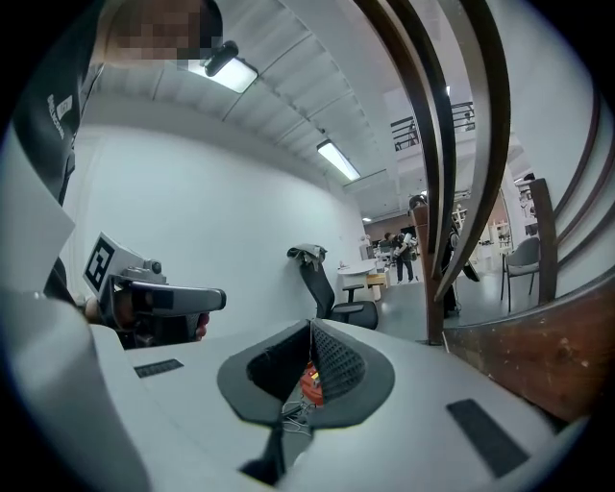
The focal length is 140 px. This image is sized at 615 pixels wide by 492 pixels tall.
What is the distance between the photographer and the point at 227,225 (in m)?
1.08

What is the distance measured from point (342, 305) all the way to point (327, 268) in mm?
666

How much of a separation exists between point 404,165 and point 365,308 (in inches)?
120.69

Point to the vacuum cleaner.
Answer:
[310, 384]

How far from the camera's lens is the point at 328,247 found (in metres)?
2.31

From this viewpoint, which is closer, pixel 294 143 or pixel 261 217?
pixel 261 217

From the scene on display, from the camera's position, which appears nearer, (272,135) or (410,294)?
(272,135)

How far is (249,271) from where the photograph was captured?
3.835 ft

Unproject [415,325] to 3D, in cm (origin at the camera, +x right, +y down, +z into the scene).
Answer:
(131.6, 98.6, 144.6)

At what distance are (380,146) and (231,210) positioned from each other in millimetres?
2248

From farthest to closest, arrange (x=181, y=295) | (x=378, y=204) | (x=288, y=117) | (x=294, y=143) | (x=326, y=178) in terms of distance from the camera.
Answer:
(x=378, y=204)
(x=326, y=178)
(x=294, y=143)
(x=288, y=117)
(x=181, y=295)

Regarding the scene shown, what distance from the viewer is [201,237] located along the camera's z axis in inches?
35.63

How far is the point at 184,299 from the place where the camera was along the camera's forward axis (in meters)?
0.12

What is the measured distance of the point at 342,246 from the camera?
2.78 m

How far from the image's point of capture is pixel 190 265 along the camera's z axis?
814 mm

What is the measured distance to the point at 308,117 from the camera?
4.638 feet

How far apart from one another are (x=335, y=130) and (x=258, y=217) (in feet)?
5.34

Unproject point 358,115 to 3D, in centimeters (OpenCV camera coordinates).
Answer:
(63.2, -170.4, 145.4)
